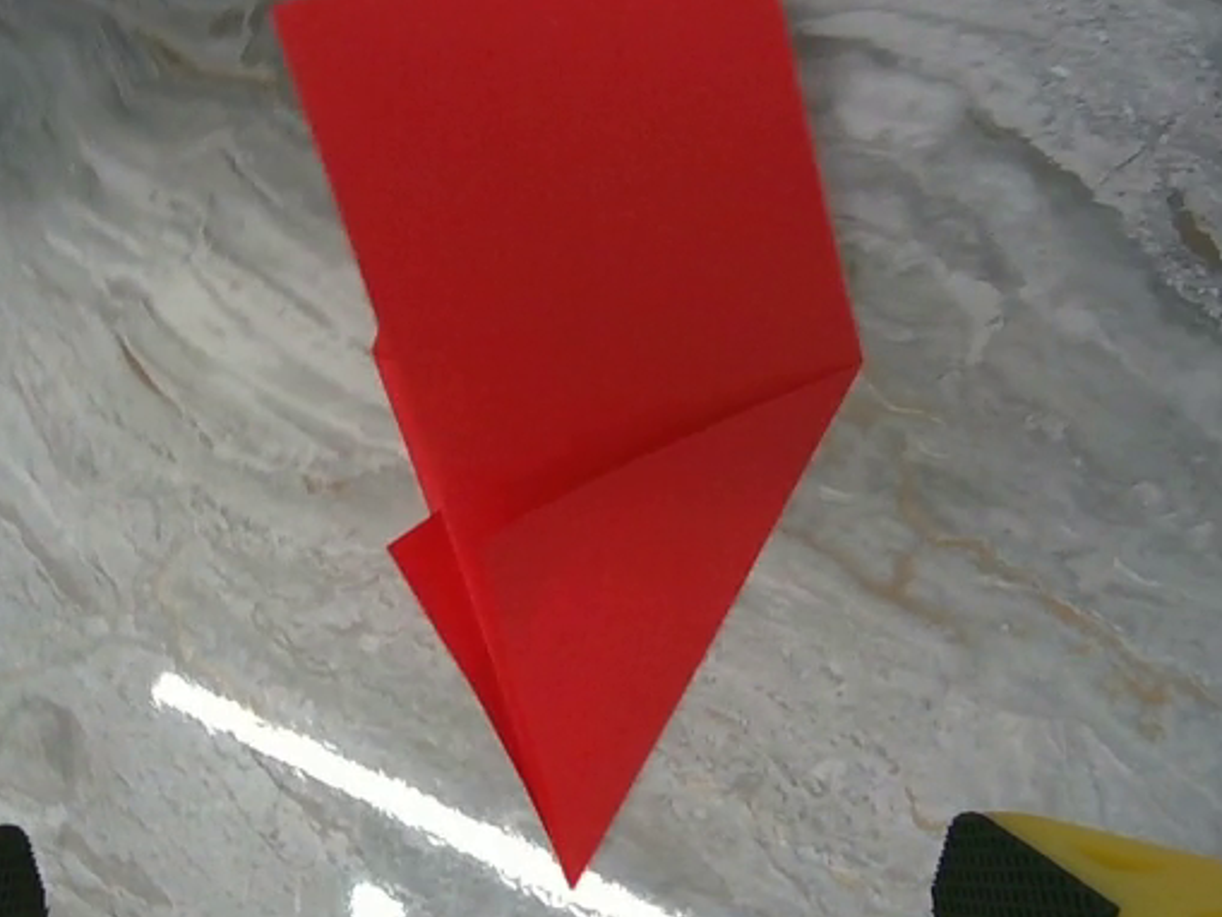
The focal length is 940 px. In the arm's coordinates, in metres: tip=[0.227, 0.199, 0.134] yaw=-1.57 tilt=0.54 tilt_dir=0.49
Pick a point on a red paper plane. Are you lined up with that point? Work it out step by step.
Red paper plane: pixel (558, 123)
Spot straight below the gripper: (626, 693)
Gap right in the picture ≈ -0.006 m
Gap up in the picture ≈ 0.109 m
Picture right, in the arm's axes = (cos(yaw), sin(yaw)) = (cos(-1.57), sin(-1.57)) = (0.001, -1.000)
Picture up, in the arm's axes = (-sin(yaw), cos(yaw)) = (1.000, 0.001)
Move = gap right × picture right + gap up × picture up = -0.006 × (0.001, -1.000) + 0.109 × (1.000, 0.001) = (0.109, 0.006) m
Goal = tip + move = (0.227, 0.199) + (0.109, 0.006) = (0.336, 0.205) m
Length of the move = √(0.109² + 0.006²) = 0.109 m
Lined up (within 0.02 m)? 0.109 ≥ 0.02, so no
